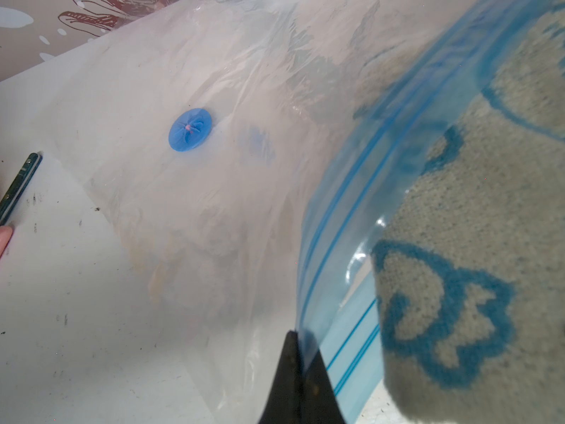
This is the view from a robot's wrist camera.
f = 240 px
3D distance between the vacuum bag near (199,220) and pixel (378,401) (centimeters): 21.4
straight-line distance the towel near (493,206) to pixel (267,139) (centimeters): 21.2
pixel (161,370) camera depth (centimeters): 22.4
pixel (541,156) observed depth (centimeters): 7.3
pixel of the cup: Cup not found.
